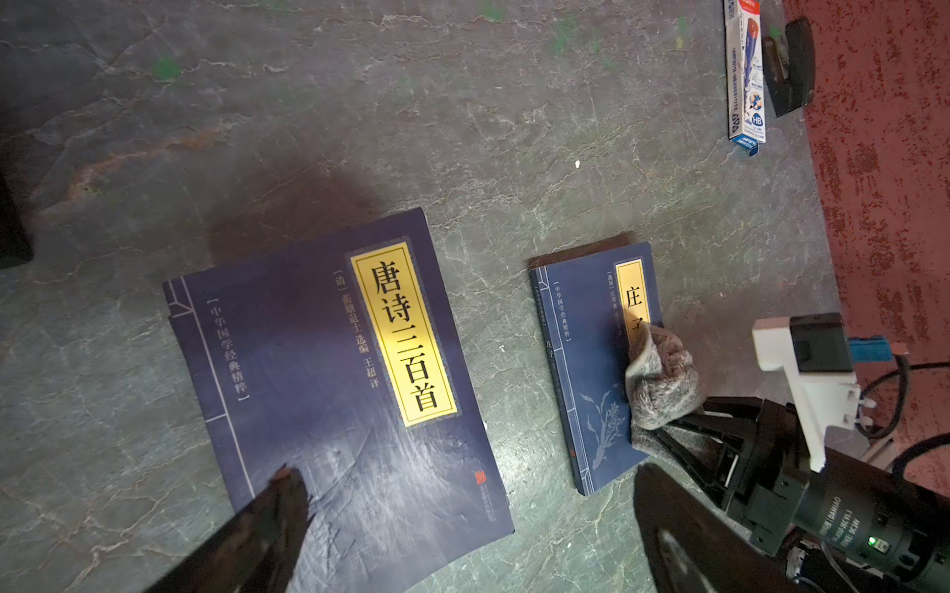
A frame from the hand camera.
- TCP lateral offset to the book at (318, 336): 8 centimeters left
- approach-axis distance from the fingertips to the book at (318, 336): 8 centimeters
